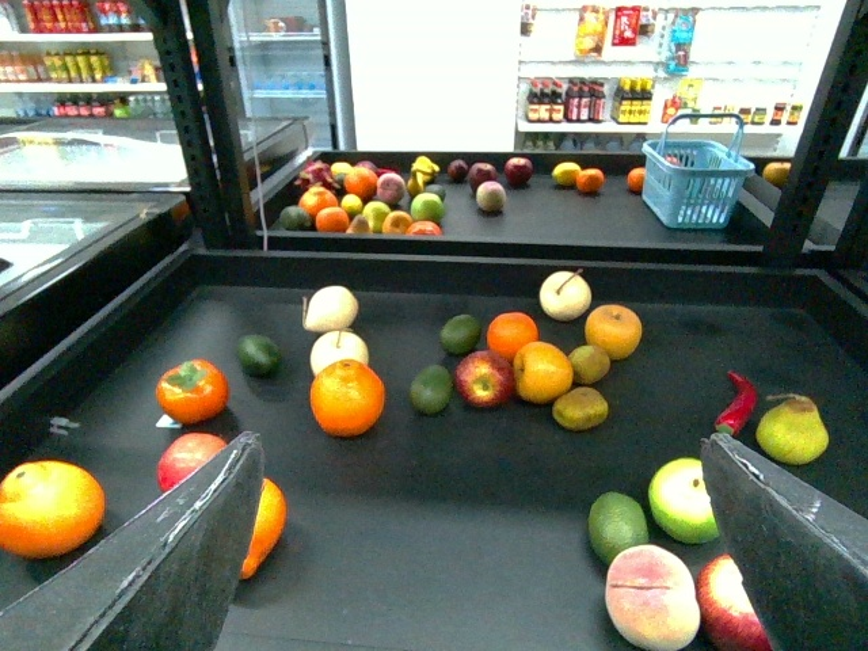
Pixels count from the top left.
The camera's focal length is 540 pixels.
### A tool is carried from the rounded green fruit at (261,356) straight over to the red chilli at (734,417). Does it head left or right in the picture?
right

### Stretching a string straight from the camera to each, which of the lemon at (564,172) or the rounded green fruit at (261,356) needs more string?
the lemon

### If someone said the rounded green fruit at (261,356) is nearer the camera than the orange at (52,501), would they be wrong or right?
wrong

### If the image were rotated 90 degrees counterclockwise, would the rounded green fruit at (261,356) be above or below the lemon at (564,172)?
below

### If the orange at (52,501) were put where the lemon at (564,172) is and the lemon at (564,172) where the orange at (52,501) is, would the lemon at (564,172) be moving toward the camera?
yes

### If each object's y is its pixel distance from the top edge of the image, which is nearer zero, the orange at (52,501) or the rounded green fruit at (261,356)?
the rounded green fruit

